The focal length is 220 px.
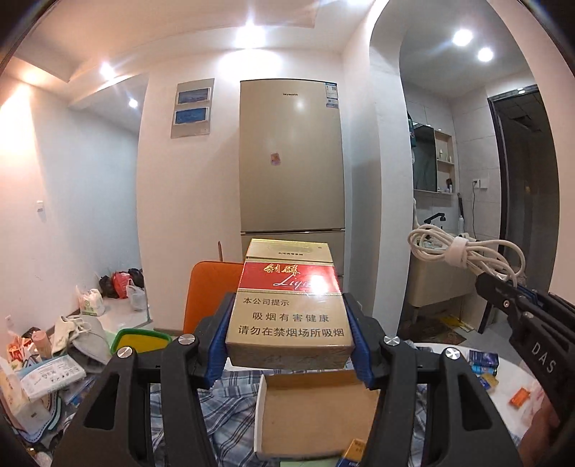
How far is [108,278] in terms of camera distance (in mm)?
2130

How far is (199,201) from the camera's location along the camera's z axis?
1486 millimetres

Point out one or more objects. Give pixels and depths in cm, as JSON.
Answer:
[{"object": "open brown cardboard box", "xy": [316, 417], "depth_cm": 29.7}, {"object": "tall fridge", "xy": [291, 162], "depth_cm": 101.4}, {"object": "blue plaid cloth", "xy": [229, 399], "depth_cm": 33.7}]

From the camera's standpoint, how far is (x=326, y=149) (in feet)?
3.345

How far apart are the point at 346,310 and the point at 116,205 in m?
3.386

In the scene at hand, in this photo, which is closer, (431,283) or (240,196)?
(240,196)

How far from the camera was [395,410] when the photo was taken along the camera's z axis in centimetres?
4.2

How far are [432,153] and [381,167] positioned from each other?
88.8 cm

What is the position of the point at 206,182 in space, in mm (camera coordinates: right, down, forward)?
(-572, -409, 1469)

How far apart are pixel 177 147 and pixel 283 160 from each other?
0.943 m

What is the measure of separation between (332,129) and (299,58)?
3.315 feet

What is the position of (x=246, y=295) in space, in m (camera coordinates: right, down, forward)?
(-0.019, 0.027, 0.104)

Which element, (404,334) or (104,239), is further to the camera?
(104,239)

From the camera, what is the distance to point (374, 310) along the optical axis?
1270mm

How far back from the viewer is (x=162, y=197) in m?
1.450

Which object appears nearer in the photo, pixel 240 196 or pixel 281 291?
pixel 281 291

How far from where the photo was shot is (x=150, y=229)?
1.478 m

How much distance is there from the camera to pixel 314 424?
28.1 cm
